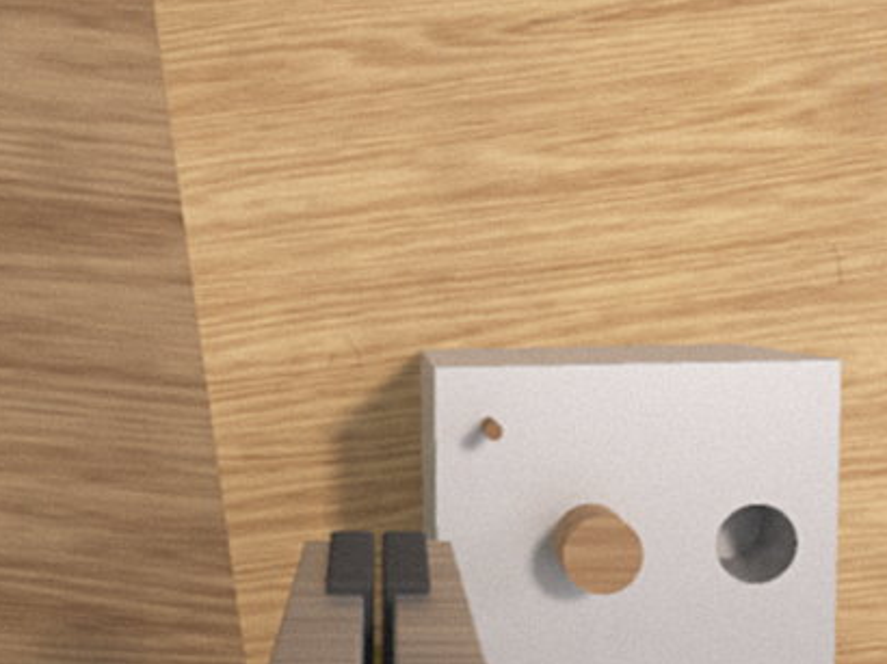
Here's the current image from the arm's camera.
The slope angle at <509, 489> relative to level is 0°.
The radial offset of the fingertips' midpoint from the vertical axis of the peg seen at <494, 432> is 0.03 m.
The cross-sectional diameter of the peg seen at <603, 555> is 0.02 m.
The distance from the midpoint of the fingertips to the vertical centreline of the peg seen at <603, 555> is 0.05 m.
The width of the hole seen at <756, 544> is 0.02 m.
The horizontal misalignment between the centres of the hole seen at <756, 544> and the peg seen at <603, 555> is 0.04 m.
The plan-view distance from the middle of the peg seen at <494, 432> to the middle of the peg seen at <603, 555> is 0.04 m.
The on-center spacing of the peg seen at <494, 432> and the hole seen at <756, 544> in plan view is 0.07 m.
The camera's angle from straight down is 4°.
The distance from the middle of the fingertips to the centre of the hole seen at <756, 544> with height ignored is 0.09 m.
